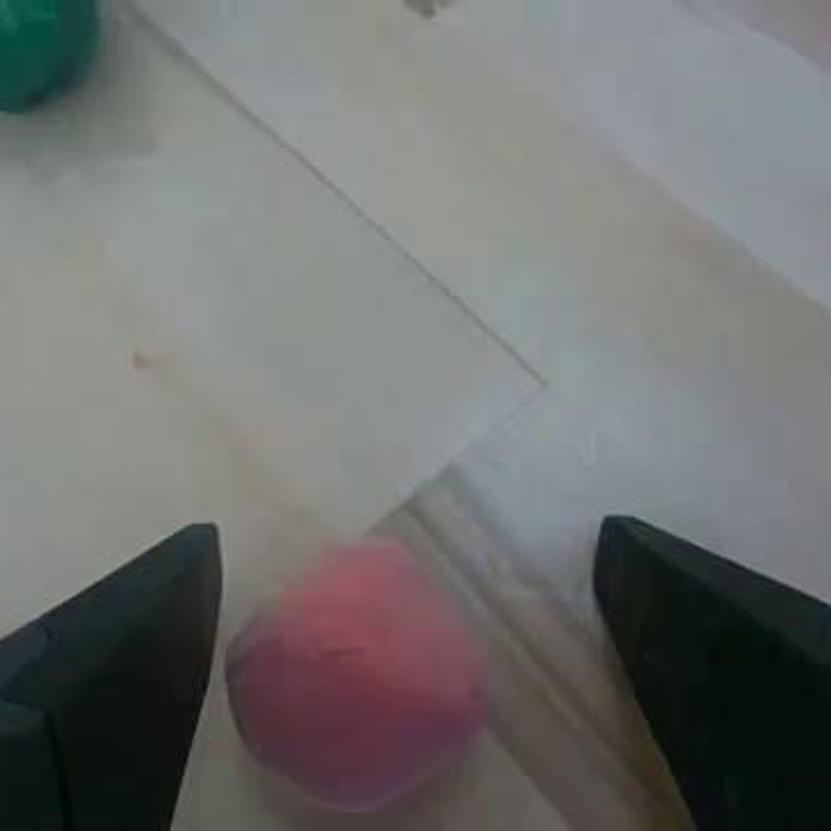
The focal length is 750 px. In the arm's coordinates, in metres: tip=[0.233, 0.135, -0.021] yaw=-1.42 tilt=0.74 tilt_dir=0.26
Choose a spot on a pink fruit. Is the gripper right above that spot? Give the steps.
Pink fruit: pixel (356, 670)
Where the gripper would land: (415, 553)
Error right in the image ≈ -0.007 m
Error up in the image ≈ -0.017 m
Image right, in the arm's axes = (cos(yaw), sin(yaw)) = (cos(-1.42), sin(-1.42)) = (0.150, -0.989)
Image up, in the arm's axes = (-sin(yaw), cos(yaw)) = (0.989, 0.150)
Move = error right × image right + error up × image up = -0.007 × (0.150, -0.989) + (-0.017) × (0.989, 0.150) = (-0.018, 0.004) m
Target = tip + move = (0.233, 0.135) + (-0.018, 0.004) = (0.215, 0.139) m
Length of the move = √((-0.018)² + 0.004²) = 0.018 m
Lined up (within 0.02 m)? 0.018 < 0.02, so yes
